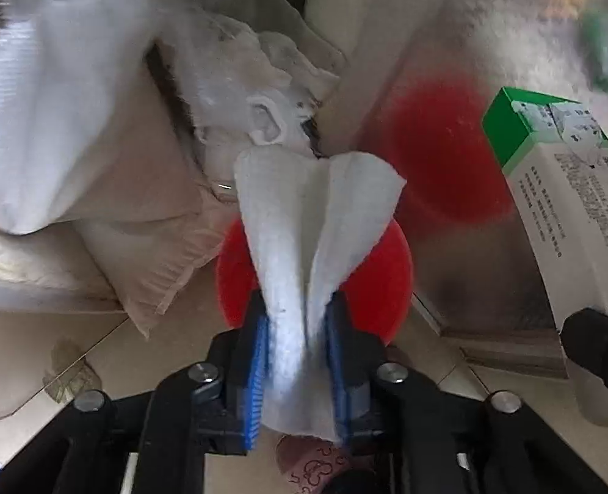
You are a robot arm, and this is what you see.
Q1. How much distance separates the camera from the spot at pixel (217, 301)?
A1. approx. 59.2 centimeters

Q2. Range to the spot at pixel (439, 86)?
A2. approx. 23.9 centimeters

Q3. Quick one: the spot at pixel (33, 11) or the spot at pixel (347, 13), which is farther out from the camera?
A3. the spot at pixel (347, 13)

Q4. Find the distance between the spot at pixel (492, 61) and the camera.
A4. approx. 18.6 centimeters

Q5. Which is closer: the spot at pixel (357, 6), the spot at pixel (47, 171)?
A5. the spot at pixel (47, 171)

